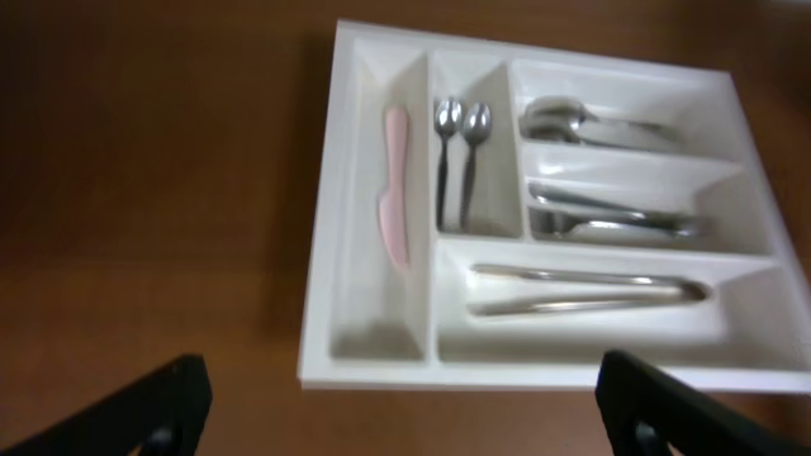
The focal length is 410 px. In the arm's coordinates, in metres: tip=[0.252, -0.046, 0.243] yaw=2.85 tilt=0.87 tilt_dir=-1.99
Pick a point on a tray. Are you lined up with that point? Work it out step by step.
Tray: pixel (393, 335)
Going straight down, the gripper lands at: (358, 395)
Offset right in the image ≈ 0.026 m
Offset up in the image ≈ 0.048 m
Image right, in the arm's axes = (cos(yaw), sin(yaw)) = (cos(2.85), sin(2.85)) = (-0.958, 0.287)
Image up, in the arm's axes = (-sin(yaw), cos(yaw)) = (-0.287, -0.958)
Move = offset right × image right + offset up × image up = 0.026 × (-0.958, 0.287) + 0.048 × (-0.287, -0.958) = (-0.039, -0.039) m
Goal = tip + move = (0.252, -0.046) + (-0.039, -0.039) = (0.213, -0.085) m
Distance to move = √((-0.039)² + (-0.039)²) = 0.055 m
Lined up (within 0.02 m)? 0.055 ≥ 0.02, so no
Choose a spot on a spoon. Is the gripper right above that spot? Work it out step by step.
Spoon: pixel (477, 127)
Going straight down, the gripper lands at: (358, 395)
Offset right in the image ≈ 0.107 m
Offset up in the image ≈ 0.259 m
Image right, in the arm's axes = (cos(yaw), sin(yaw)) = (cos(2.85), sin(2.85)) = (-0.958, 0.287)
Image up, in the arm's axes = (-sin(yaw), cos(yaw)) = (-0.287, -0.958)
Move = offset right × image right + offset up × image up = 0.107 × (-0.958, 0.287) + 0.259 × (-0.287, -0.958) = (-0.177, -0.217) m
Goal = tip + move = (0.252, -0.046) + (-0.177, -0.217) = (0.075, -0.263) m
Distance to move = √((-0.177)² + (-0.217)²) = 0.280 m
Lined up (within 0.02 m)? 0.280 ≥ 0.02, so no
